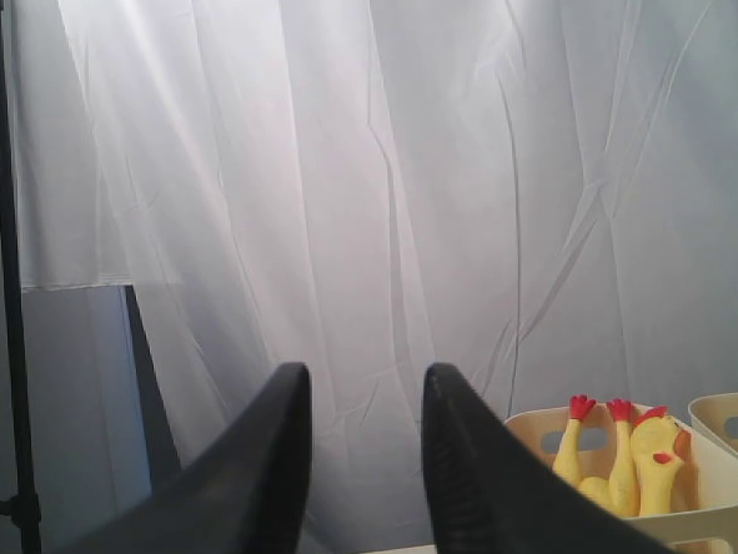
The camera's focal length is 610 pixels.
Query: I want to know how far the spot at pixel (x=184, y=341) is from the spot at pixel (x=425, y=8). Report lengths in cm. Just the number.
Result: 58.7
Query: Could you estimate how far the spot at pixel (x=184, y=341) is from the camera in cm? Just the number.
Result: 93.9
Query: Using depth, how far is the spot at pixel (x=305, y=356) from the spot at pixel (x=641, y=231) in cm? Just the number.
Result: 48.1
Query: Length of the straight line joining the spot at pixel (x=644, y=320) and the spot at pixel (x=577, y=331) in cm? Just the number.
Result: 8.8
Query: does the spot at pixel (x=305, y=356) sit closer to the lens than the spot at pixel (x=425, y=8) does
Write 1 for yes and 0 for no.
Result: 0
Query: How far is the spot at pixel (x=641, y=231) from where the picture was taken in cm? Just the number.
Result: 80.5
